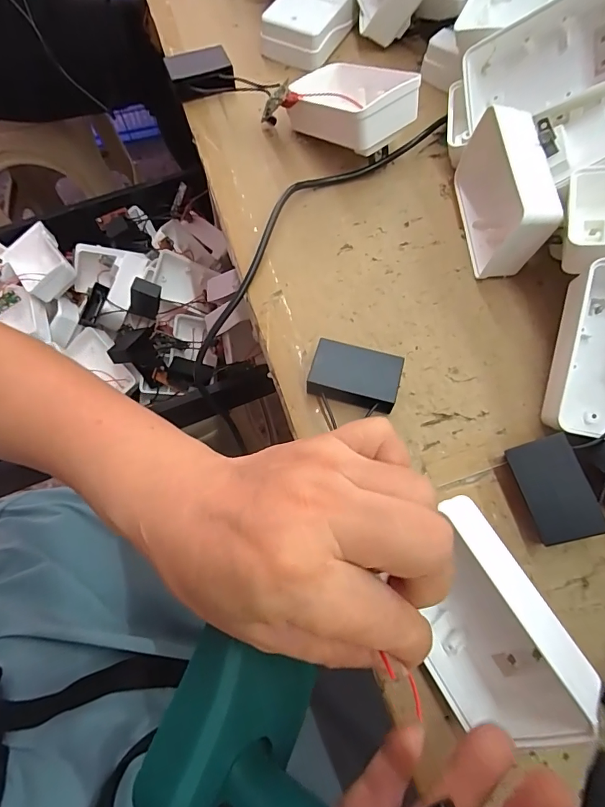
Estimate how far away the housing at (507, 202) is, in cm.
25.9
